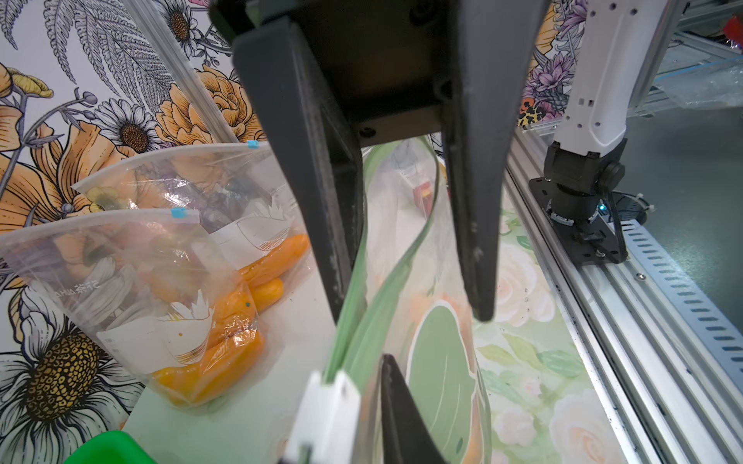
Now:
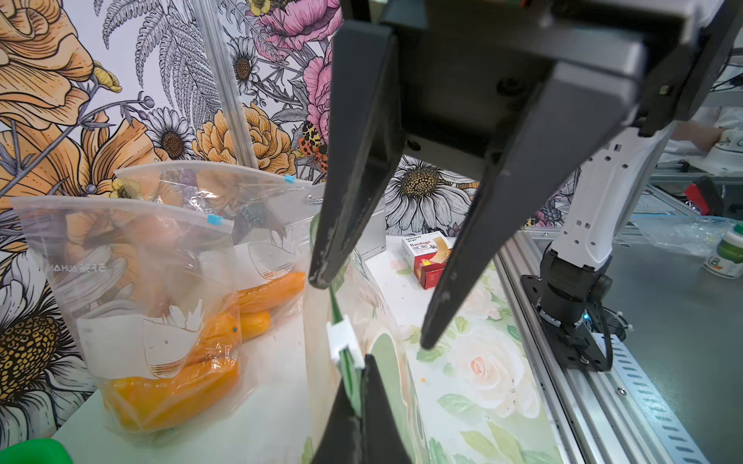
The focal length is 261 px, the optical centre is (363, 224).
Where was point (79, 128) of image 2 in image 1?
[26, 149]
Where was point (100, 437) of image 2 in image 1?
[164, 415]
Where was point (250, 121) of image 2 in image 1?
[210, 87]
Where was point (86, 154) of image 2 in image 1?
[46, 174]
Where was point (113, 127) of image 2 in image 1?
[62, 137]
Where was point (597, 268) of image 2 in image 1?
[604, 153]
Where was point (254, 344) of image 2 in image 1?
[272, 311]
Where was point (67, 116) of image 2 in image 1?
[7, 141]
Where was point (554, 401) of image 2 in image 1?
[570, 300]
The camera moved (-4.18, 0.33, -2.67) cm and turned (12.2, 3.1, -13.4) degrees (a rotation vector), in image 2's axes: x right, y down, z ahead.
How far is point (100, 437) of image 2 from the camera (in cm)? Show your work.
Same point in image 1: (164, 415)
Lens distortion: small, but non-square pixels can throw off triangulation
Estimated depth ≈ 37.5 cm
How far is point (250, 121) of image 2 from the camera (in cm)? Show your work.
Same point in image 1: (210, 87)
Lens distortion: small, but non-square pixels can throw off triangulation
Estimated depth ≈ 75.1 cm
